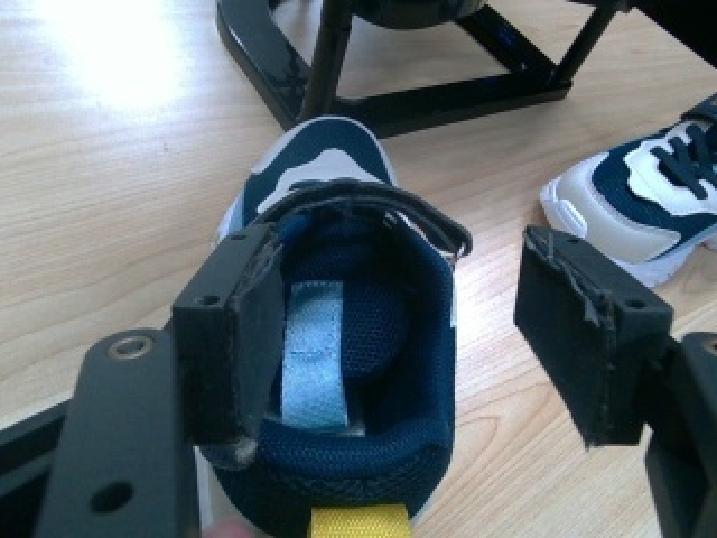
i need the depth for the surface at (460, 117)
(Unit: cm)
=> 35.1 centimetres.
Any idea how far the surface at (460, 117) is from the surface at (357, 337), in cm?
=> 24.1 centimetres.
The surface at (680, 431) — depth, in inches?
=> 2.7 inches.
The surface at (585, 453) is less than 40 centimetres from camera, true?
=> Yes.
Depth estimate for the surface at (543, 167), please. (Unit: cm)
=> 35.0 centimetres.
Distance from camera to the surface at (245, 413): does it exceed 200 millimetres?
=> No.
